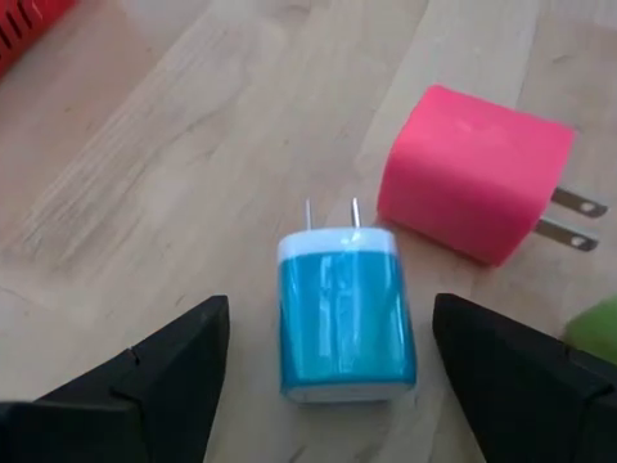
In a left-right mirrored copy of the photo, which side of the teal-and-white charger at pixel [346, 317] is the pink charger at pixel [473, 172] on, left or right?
Left
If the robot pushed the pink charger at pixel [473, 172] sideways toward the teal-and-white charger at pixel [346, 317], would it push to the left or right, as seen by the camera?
Left
